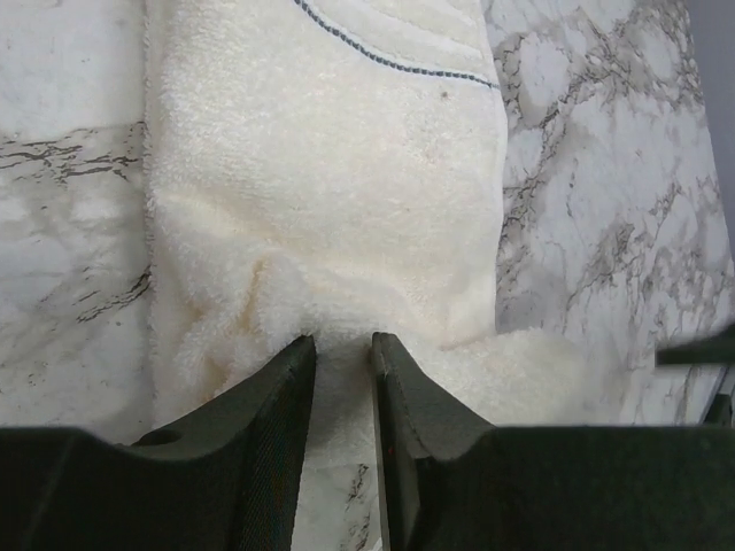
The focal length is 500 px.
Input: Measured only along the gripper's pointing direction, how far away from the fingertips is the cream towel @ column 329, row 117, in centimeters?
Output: Still 6.6 centimeters.
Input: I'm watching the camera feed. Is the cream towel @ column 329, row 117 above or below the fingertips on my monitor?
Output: The cream towel @ column 329, row 117 appears above the fingertips in the picture.
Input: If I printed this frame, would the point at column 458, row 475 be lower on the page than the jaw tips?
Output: Yes.
